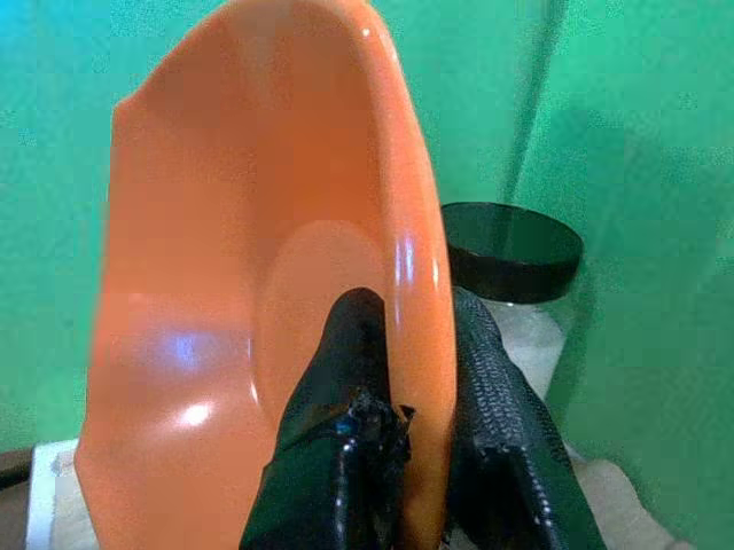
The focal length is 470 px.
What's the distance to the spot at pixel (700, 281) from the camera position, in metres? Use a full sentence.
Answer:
From the viewpoint of this photo, the spot at pixel (700, 281) is 0.284 m away.
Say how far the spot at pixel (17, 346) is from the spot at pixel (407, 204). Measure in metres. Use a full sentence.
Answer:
The straight-line distance between the spot at pixel (17, 346) and the spot at pixel (407, 204) is 0.345 m.
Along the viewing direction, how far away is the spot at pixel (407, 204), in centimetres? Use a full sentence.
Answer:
The depth of the spot at pixel (407, 204) is 6.1 cm.
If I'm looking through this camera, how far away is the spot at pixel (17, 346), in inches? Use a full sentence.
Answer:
Along the camera's viewing axis, the spot at pixel (17, 346) is 12.0 in out.
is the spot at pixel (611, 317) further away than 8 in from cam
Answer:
yes
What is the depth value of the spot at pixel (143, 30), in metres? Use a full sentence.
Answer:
The spot at pixel (143, 30) sits 0.260 m from the camera.
